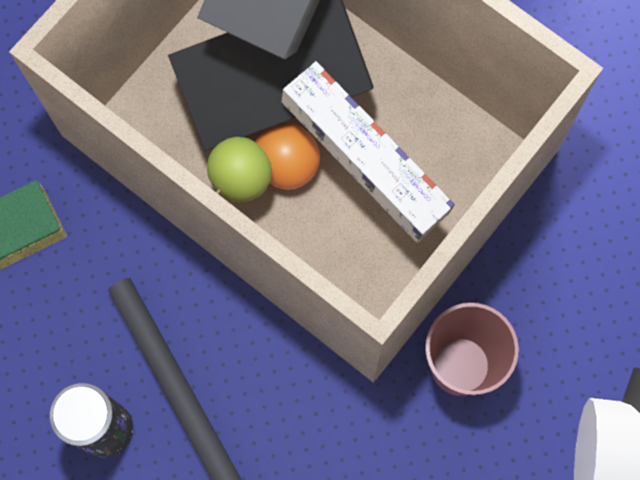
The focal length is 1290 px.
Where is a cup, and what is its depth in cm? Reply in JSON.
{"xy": [471, 349], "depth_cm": 124.3}
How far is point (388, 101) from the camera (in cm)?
130.7
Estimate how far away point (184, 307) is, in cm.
126.0
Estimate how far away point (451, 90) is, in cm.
130.9
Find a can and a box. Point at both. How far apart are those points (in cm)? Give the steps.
Can: pixel (91, 420), depth: about 110.0 cm
Box: pixel (257, 79), depth: about 121.3 cm
Gap across the image: about 33.3 cm
Depth gap = 121.3 - 110.0 = 11.3 cm
Distance = sqrt(gap across the image^2 + depth gap^2) = sqrt(33.3^2 + 11.3^2) = 35.2 cm
